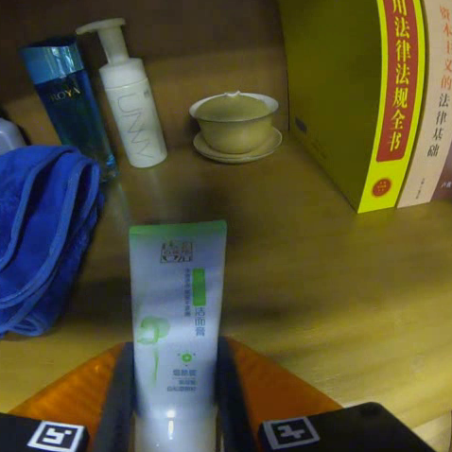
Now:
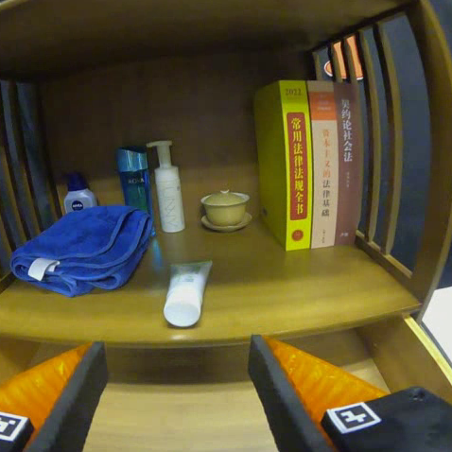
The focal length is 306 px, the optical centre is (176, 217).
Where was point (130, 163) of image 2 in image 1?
[51, 66]
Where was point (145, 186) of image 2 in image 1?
[85, 99]
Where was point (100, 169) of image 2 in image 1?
[16, 83]
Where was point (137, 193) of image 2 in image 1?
[76, 110]
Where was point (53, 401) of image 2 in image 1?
on the gripper
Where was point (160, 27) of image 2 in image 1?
out of view
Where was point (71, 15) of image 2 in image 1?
out of view
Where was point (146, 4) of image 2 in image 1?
out of view
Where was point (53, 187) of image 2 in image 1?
out of view
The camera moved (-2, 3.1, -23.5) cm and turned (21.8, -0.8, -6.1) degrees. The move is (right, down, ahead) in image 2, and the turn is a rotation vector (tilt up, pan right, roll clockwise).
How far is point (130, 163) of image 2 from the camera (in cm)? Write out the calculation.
Match in image 1: (51, 66)
Lens distortion: too large to triangulate
Estimated depth ~ 49.7 cm
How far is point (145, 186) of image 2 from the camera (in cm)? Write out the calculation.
Match in image 1: (85, 99)
Lens distortion: too large to triangulate
Estimated depth ~ 52.1 cm
